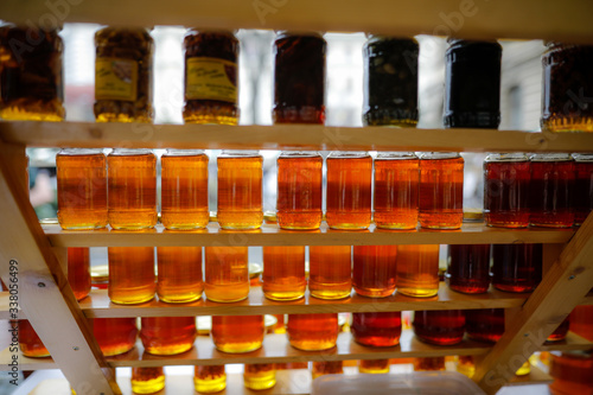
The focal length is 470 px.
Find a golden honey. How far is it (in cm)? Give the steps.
Location: (184, 189)
Edges: (184, 150), (184, 228)
Span in pixels = 228 - 150 = 78 px
Physical span ≈ 12.8 cm
Distance from the camera = focal length · physical span / span in pixels = 470 · 12.8 / 78 = 77.1 cm
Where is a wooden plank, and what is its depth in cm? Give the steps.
Location: (310, 236)
Edges: (50, 236), (573, 233)
Span in pixels = √((573 - 50)² + (236 - 233)²) = 523 px
Physical span ≈ 79.7 cm
Distance from the camera = focal length · physical span / span in pixels = 470 · 79.7 / 523 = 71.6 cm
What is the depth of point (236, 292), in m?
0.782
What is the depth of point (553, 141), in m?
0.704
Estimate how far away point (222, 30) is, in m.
0.725
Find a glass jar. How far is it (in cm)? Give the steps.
Location: (123, 75)
Edges: (123, 29), (125, 121)
Span in pixels = √((125 - 123)² + (121 - 29)²) = 92 px
Physical span ≈ 13.7 cm
Distance from the camera = focal length · physical span / span in pixels = 470 · 13.7 / 92 = 70.0 cm
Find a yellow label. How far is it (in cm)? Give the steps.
Location: (211, 80)
Edges: (186, 74), (236, 84)
Span in pixels = √((236 - 186)² + (84 - 74)²) = 51 px
Physical span ≈ 7.6 cm
Distance from the camera = focal length · physical span / span in pixels = 470 · 7.6 / 51 = 70.0 cm
